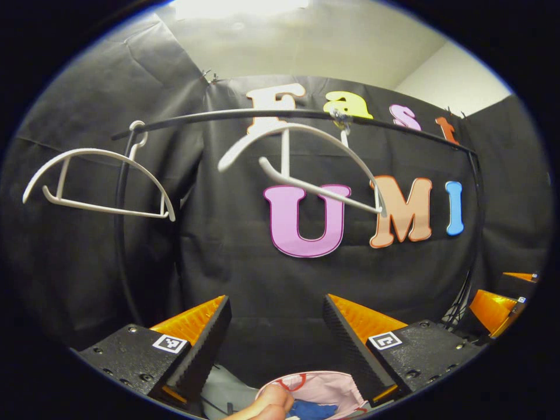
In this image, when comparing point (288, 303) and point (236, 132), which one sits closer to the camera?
point (288, 303)

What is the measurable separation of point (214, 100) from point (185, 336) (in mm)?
1061

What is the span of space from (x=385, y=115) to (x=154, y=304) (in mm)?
1307

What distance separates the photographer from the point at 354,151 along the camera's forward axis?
25.58 inches

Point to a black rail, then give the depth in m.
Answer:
(228,115), 0.252 m

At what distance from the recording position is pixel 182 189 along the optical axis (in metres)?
0.599

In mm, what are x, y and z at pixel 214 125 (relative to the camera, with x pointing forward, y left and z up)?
(725, 290, 434)

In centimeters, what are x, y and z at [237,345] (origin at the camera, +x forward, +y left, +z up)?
(57.4, 17.6, -64.7)

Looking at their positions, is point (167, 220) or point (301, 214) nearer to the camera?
point (167, 220)

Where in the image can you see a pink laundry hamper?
[333, 385]

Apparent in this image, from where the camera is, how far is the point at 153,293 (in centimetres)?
42.6

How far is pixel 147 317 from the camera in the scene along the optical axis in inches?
14.31

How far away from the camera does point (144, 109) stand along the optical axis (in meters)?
0.363

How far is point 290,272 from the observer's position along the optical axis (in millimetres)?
626

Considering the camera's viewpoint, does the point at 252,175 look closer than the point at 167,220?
No

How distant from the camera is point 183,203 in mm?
630

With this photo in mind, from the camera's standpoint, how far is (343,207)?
63.7cm

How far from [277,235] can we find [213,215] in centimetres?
25.2

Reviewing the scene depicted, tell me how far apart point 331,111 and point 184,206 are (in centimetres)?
60.2
